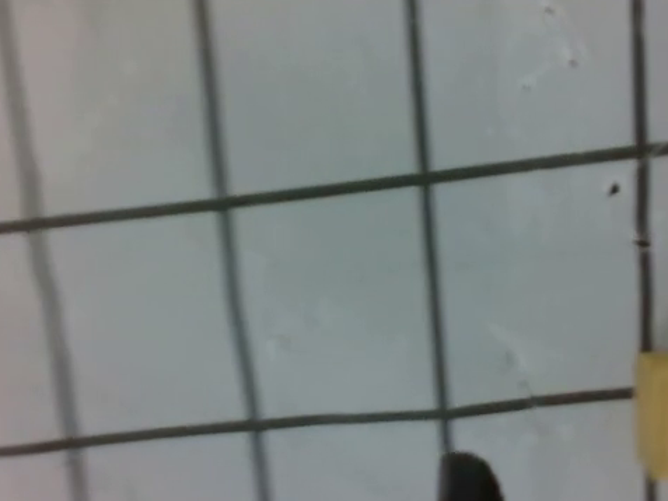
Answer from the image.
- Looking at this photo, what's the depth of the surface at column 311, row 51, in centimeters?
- 39.4 cm.
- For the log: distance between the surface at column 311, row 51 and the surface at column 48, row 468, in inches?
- 9.9 in.
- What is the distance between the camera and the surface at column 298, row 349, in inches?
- 16.4 in.
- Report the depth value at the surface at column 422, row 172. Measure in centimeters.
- 39.7 cm.
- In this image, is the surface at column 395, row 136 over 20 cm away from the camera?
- Yes.
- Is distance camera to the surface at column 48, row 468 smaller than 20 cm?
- No.
